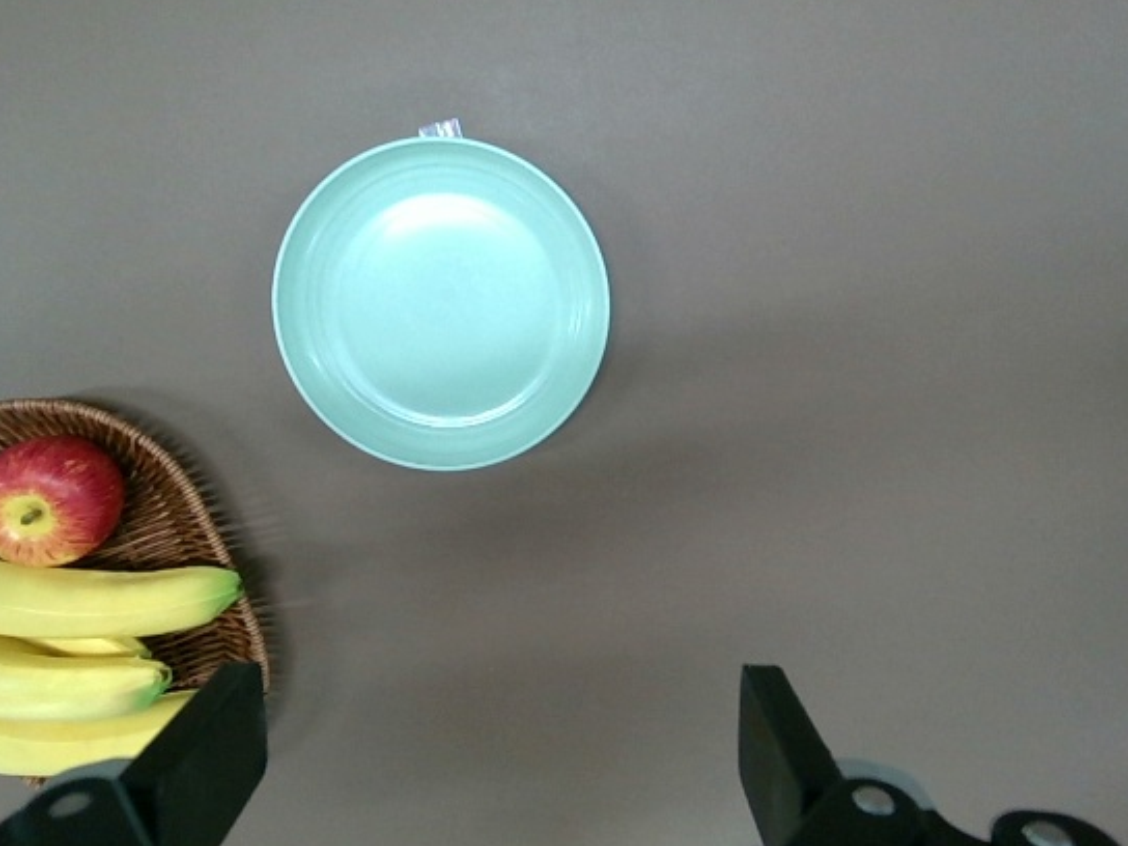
The mint-green plate has a width of 197 mm.
The brown wicker basket has a depth from the camera of 493 mm.
The z-distance from the camera to the mint-green plate is 490 mm.
The camera is separated from the red apple by 445 mm.
